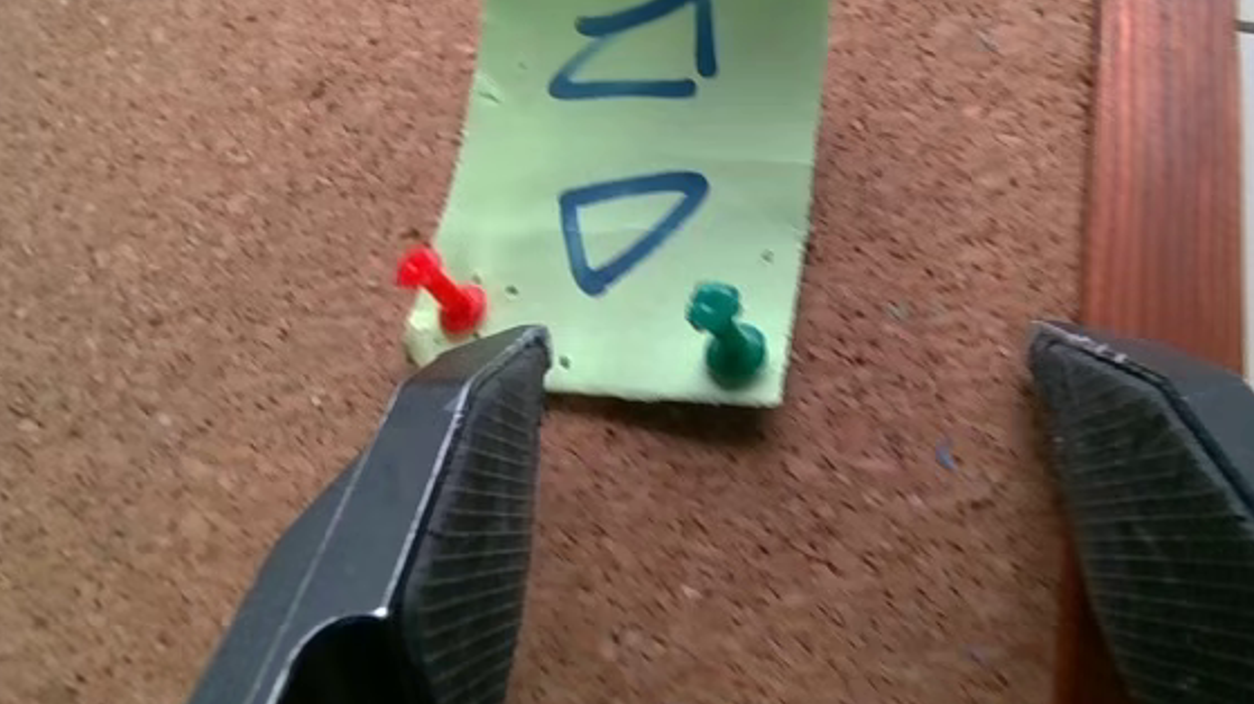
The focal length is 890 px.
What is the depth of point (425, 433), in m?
0.075
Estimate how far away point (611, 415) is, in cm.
10.8
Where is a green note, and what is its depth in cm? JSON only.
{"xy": [651, 124], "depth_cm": 12.4}
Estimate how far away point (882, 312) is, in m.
0.109
